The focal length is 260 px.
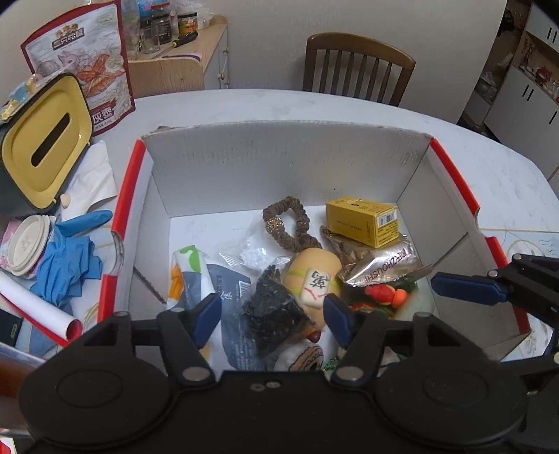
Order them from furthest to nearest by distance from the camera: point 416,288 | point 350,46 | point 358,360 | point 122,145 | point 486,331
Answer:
point 350,46
point 122,145
point 416,288
point 486,331
point 358,360

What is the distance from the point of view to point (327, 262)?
0.662 ft

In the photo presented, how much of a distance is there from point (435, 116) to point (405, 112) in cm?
97.8

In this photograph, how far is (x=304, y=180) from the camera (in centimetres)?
25.2

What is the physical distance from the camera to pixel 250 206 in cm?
27.2

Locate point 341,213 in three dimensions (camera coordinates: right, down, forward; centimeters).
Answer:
(6.3, -2.3, 23.6)

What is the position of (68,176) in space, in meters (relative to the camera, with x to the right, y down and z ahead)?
(-0.288, -0.086, 0.272)

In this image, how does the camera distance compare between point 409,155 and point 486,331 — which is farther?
point 409,155

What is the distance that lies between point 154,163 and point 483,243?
287mm

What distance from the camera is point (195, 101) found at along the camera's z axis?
40.1cm

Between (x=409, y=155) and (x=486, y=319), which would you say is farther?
(x=409, y=155)

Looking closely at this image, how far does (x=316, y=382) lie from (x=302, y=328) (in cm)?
11.4

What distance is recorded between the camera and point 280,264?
21.7 cm

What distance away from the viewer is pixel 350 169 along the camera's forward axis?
0.25m

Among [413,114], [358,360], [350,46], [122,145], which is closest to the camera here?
[358,360]

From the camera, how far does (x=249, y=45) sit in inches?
32.52

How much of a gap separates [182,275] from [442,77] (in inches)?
55.41

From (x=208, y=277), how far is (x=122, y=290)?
2.69 inches

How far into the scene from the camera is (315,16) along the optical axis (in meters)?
0.72

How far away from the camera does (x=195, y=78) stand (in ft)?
1.36

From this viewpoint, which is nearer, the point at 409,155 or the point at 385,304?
the point at 385,304

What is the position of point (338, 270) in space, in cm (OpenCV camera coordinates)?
(5.0, 2.5, 20.1)

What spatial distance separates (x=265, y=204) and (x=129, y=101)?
1.088ft
